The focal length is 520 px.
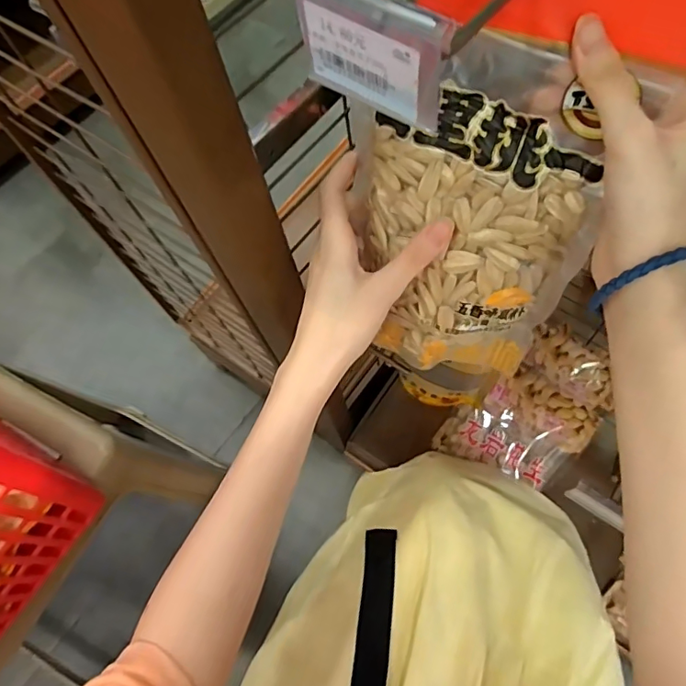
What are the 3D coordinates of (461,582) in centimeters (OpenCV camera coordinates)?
(11.6, 23.0, 50.0)

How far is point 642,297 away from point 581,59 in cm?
11.0

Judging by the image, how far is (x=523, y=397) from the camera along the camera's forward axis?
671 millimetres

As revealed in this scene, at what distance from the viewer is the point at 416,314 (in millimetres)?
338

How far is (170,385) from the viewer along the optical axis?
38.80 inches

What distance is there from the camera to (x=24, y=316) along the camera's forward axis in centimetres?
110.0

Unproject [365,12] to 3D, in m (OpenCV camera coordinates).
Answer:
(0.007, -0.093, 0.143)

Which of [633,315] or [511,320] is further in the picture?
[511,320]

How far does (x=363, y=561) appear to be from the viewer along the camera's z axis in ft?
1.72

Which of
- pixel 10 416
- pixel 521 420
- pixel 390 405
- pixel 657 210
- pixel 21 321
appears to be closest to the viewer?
pixel 657 210

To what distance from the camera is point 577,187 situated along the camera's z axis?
259mm

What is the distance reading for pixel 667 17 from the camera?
205 mm

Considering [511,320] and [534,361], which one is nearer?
[511,320]

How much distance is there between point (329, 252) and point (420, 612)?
35.9 centimetres

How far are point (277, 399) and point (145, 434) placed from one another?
0.72 meters

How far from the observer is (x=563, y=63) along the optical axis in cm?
23.1

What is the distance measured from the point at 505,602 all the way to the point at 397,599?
114mm

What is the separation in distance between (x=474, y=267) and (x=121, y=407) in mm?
753

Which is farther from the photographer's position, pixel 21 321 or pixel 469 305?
pixel 21 321

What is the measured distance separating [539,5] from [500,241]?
0.375 ft

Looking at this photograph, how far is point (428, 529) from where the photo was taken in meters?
0.52

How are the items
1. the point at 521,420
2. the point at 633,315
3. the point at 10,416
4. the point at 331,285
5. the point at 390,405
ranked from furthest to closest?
1. the point at 390,405
2. the point at 521,420
3. the point at 10,416
4. the point at 331,285
5. the point at 633,315

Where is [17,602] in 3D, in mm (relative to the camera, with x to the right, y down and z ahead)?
(-245, 198, 433)
